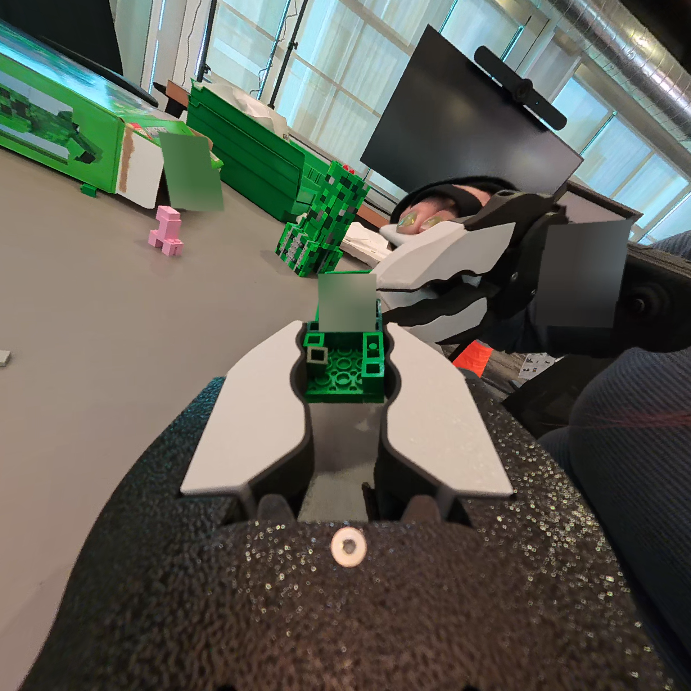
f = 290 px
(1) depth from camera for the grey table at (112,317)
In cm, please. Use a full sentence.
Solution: The camera sees the grey table at (112,317) at a depth of 19.1 cm.
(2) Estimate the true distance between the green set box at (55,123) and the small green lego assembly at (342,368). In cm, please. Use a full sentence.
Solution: Going straight from the green set box at (55,123) to the small green lego assembly at (342,368) covers 38.0 cm.
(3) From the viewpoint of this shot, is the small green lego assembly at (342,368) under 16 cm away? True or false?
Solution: True.
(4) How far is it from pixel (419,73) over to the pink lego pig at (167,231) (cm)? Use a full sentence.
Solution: The direct distance between pixel (419,73) and the pink lego pig at (167,231) works out to 291.8 cm.
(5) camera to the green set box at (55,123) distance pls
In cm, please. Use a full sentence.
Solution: The photo places the green set box at (55,123) at a depth of 27.2 cm.
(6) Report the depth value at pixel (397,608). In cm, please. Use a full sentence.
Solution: The range from the camera to pixel (397,608) is 4.3 cm.
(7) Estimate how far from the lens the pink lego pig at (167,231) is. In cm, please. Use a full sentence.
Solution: The depth of the pink lego pig at (167,231) is 27.1 cm.
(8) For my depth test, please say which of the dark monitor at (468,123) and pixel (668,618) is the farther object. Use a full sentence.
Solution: In this photo, of the dark monitor at (468,123) and pixel (668,618), the more distant one is the dark monitor at (468,123).
